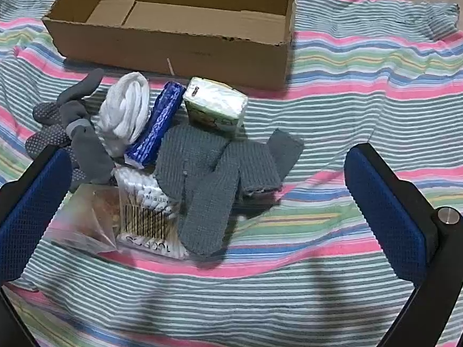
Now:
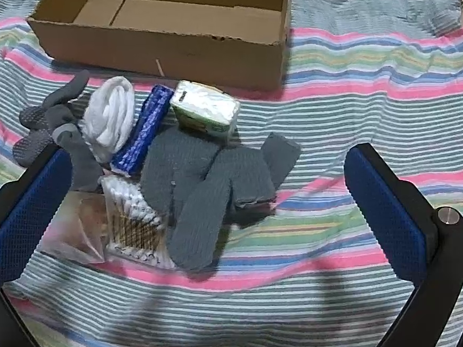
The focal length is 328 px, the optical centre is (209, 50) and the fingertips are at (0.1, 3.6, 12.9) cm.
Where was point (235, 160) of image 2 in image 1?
[242, 153]
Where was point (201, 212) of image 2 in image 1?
[210, 202]
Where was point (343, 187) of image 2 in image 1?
[344, 182]
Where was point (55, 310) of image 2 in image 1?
[65, 300]
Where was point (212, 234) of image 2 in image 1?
[221, 222]
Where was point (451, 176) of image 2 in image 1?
[448, 171]
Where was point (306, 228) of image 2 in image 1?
[309, 218]
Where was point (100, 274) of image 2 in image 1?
[110, 265]
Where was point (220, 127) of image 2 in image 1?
[229, 121]
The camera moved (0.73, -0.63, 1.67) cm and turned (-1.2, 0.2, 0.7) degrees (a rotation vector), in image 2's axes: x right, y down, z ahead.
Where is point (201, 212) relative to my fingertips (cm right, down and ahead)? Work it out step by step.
Same point in image 1: (210, 202)
Lens distortion: too large to triangulate
Depth by eye ≈ 19.7 cm
Right of the camera ≈ -0.5 cm
Down from the camera ≈ 10.7 cm
Offset = (right, down, depth) - fingertips = (-0.5, 10.7, 19.7) - (0.1, 3.6, 12.9) = (-0.6, 7.1, 6.8) cm
Is that point where the fingertips would close? no
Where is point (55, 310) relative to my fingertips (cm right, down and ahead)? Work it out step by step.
Same point in image 1: (65, 300)
Lens distortion: too large to triangulate
Depth by eye ≈ 17.7 cm
Right of the camera ≈ -12.3 cm
Down from the camera ≈ 20.8 cm
Offset = (right, down, depth) - fingertips = (-12.3, 20.8, 17.7) - (0.1, 3.6, 12.9) = (-12.4, 17.2, 4.8) cm
Is that point where the fingertips would close? no
